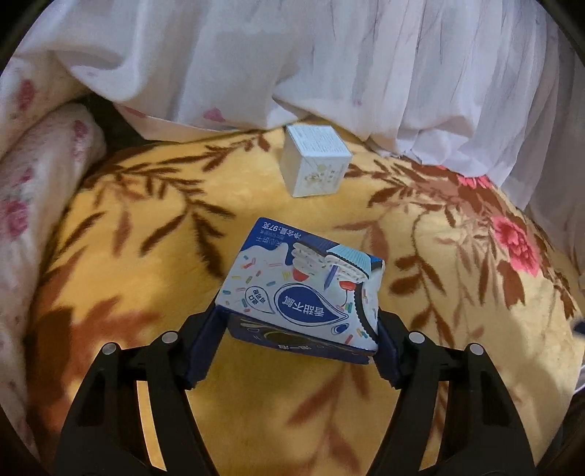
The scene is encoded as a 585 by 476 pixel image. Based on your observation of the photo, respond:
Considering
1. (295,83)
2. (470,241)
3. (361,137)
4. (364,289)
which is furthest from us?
(361,137)

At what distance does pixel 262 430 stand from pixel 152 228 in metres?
0.187

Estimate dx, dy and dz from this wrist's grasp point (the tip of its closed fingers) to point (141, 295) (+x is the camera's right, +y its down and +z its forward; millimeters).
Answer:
(-111, 7, 2)

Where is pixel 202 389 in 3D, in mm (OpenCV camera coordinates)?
(-57, 93, 108)

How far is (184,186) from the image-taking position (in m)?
0.236

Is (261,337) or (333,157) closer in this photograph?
(261,337)

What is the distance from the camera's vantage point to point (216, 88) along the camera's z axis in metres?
0.243

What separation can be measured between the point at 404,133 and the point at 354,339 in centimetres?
45.8

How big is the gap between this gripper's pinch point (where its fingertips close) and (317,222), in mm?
113

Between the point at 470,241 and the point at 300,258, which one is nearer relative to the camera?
the point at 300,258

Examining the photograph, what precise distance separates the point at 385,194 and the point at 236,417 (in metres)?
0.302

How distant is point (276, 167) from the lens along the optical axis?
28.9 cm

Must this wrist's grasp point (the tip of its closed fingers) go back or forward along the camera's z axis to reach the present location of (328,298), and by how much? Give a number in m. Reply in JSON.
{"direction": "back", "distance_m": 0.043}

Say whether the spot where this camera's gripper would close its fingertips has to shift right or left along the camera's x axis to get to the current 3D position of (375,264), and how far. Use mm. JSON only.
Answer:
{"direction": "right", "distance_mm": 41}

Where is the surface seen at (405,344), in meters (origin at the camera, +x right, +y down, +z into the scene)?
(0.042, 0.040, 0.070)

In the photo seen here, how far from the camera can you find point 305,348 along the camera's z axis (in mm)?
98

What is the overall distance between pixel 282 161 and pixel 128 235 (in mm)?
196

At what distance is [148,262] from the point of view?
0.498 ft

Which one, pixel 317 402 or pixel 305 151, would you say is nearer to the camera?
pixel 317 402

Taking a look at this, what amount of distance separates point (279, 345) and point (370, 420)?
3.65 inches

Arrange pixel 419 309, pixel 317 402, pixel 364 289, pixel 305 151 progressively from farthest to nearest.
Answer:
pixel 305 151
pixel 419 309
pixel 317 402
pixel 364 289

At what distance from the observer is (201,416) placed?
0.097m

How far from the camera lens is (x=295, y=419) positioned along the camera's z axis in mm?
106

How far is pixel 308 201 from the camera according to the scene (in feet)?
0.826

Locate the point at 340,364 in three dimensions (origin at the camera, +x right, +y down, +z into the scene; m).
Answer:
(0.031, 0.085, 0.132)

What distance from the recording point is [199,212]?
0.210m

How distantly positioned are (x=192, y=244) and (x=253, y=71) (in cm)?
23.6
